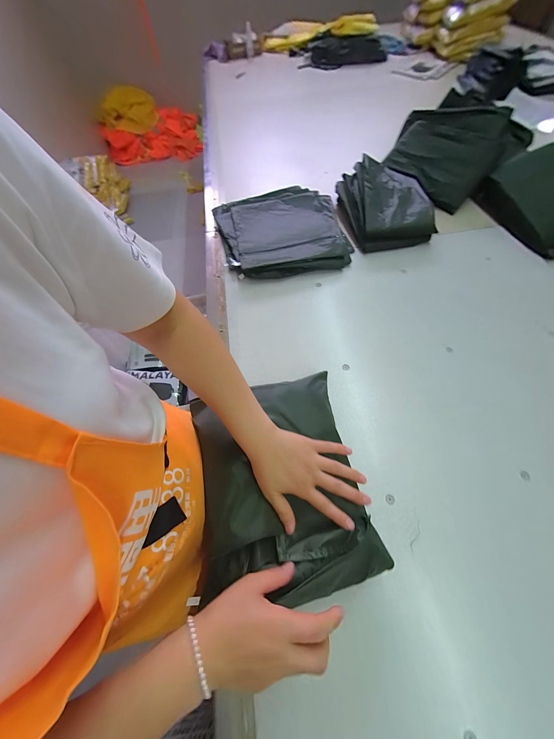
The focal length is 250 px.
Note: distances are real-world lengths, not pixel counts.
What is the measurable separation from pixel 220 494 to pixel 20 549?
216 millimetres

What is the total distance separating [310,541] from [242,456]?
0.134 meters

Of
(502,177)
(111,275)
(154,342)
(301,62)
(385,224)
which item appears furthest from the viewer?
(301,62)

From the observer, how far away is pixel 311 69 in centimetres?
145.0

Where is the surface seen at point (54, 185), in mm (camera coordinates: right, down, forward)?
(-135, -111, 154)

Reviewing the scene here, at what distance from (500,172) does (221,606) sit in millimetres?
1187

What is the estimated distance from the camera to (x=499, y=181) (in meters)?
0.752

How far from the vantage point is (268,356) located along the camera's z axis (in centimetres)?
56.0

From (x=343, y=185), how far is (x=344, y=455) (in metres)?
0.793

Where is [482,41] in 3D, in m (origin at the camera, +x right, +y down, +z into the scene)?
(1.302, -2.077, 1.614)

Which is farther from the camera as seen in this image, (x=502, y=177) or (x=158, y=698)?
(x=502, y=177)

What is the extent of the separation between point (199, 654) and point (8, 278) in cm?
31.7

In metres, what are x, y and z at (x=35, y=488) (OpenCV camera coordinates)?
(-0.135, 0.067, 0.142)

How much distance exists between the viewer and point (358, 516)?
331mm

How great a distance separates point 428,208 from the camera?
686 mm

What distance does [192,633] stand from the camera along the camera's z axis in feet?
0.757

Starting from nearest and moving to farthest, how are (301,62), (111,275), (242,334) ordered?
(111,275)
(242,334)
(301,62)

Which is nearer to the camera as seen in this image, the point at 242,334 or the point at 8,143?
the point at 8,143

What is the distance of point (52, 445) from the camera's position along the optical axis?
0.474 ft

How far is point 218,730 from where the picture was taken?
297 millimetres

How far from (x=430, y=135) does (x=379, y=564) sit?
116.9 cm

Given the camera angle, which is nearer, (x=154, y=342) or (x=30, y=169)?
(x=30, y=169)

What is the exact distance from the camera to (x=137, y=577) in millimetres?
274
